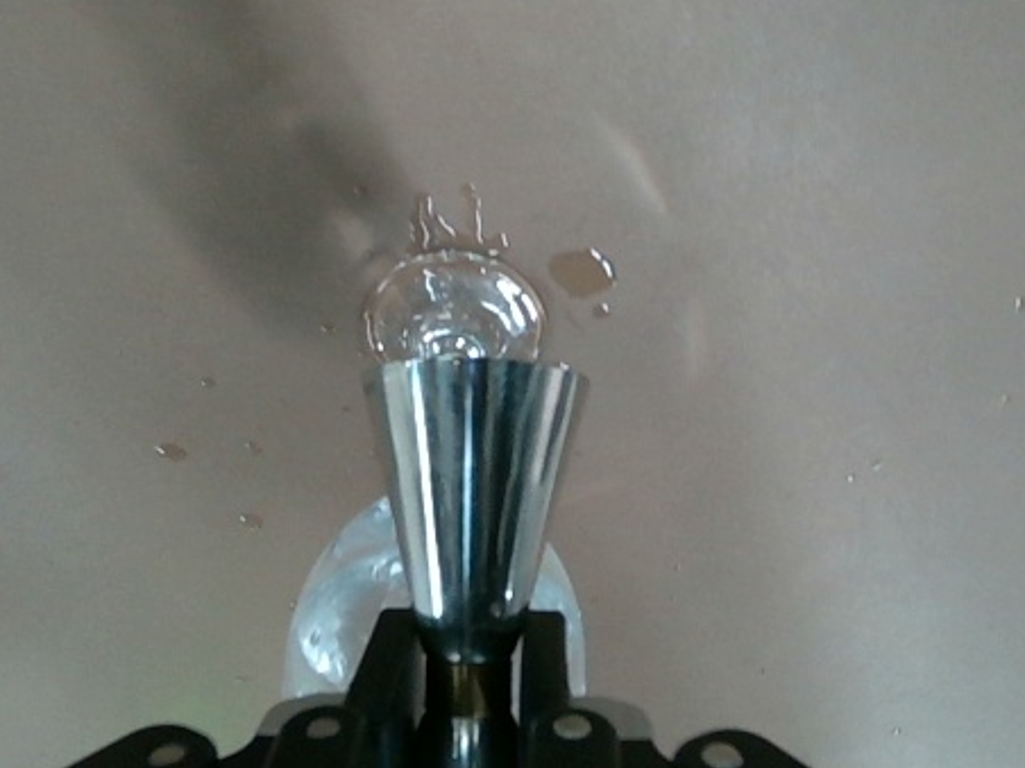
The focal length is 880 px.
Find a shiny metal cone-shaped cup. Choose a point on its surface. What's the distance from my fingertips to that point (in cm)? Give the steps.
Where the fingertips would meet: pixel (469, 697), depth ≈ 16.4 cm
Shiny metal cone-shaped cup: pixel (468, 429), depth ≈ 14.7 cm
Forward = object depth − fingertip depth = 14.7 − 16.4 = -1.7 cm
Right of the fingertips ≈ 0.1 cm
Down from the fingertips ≈ -5.2 cm
Total distance = √(forward² + right² + down²) = √((-1.7)² + 0.1² + (-5.2)²) = 5.5 cm
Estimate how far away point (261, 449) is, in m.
0.376
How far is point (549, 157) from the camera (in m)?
0.294
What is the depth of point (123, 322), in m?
0.331
